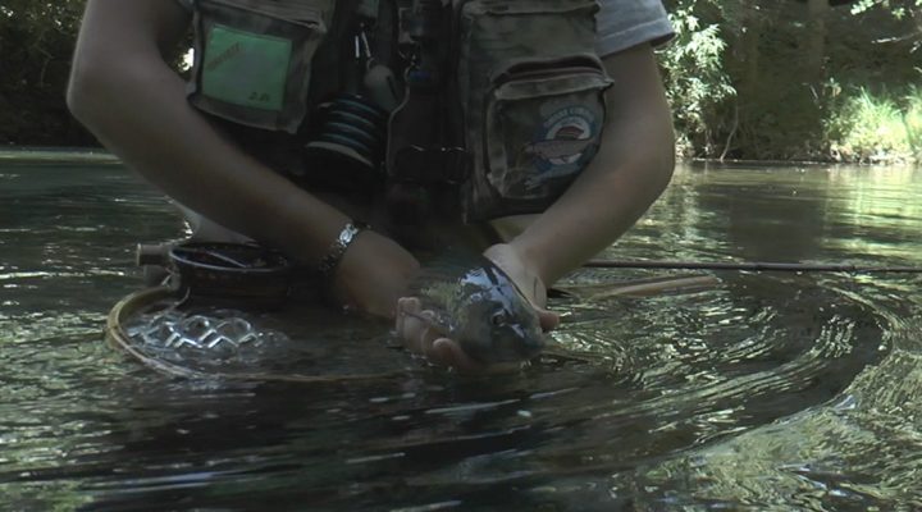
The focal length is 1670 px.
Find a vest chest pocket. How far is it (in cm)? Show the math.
Position in the image: (542, 131)
Opposite edges: (501, 196), (585, 67)
Span in pixels = √((585 − 501)² + (196 − 67)²) = 154 px
True span ≈ 16.2 cm
Distance = focal length × true span / span in pixels = 1670 × 16.2 / 154 = 175.7 cm
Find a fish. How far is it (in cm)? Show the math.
Position in the image: (480, 311)
Opposite edges: (419, 273), (541, 351)
Span in pixels = √((541 − 419)² + (351 − 273)²) = 145 px
True span ≈ 12.6 cm
Distance = focal length × true span / span in pixels = 1670 × 12.6 / 145 = 145.1 cm
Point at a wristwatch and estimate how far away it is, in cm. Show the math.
Position in the image: (339, 248)
Opposite edges: (320, 274), (359, 222)
Span in pixels = √((359 − 320)² + (274 − 222)²) = 65 px
True span ≈ 6.4 cm
Distance = focal length × true span / span in pixels = 1670 × 6.4 / 65 = 164.4 cm
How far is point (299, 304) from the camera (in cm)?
176.2
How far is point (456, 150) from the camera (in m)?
1.755
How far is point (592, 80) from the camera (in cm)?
175.1
